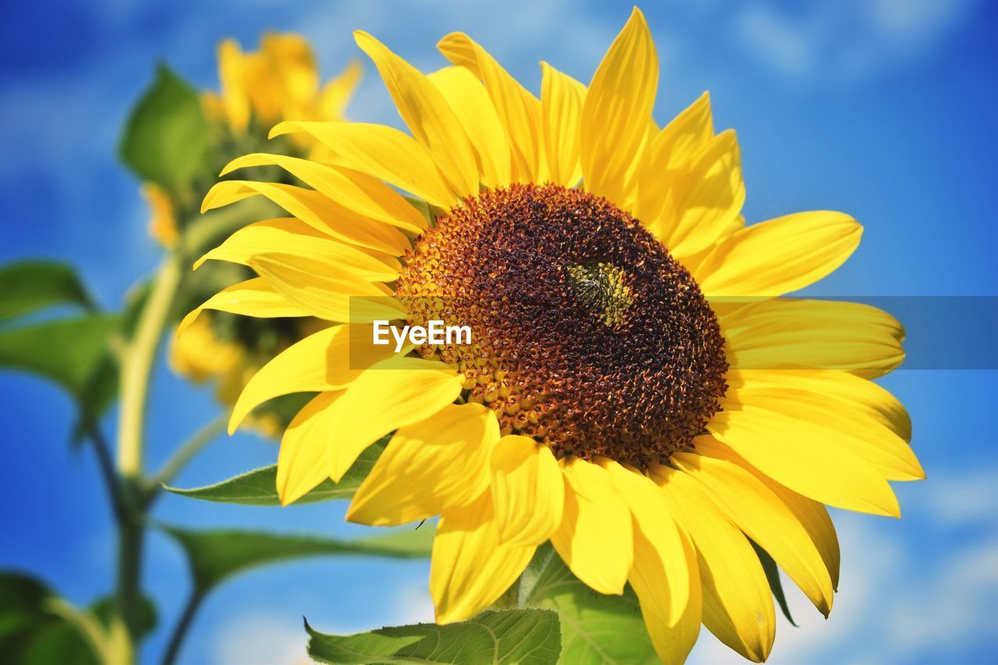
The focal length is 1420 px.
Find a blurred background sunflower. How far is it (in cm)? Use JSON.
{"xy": [235, 135], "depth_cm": 93.8}
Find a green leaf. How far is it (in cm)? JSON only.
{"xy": [281, 547], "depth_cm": 69.5}
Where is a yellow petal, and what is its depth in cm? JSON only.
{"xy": [313, 214], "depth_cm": 45.0}
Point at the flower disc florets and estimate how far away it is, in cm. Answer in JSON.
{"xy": [571, 323], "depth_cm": 45.2}
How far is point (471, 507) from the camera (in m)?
0.41
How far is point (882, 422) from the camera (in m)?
0.46
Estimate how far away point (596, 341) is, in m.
0.45
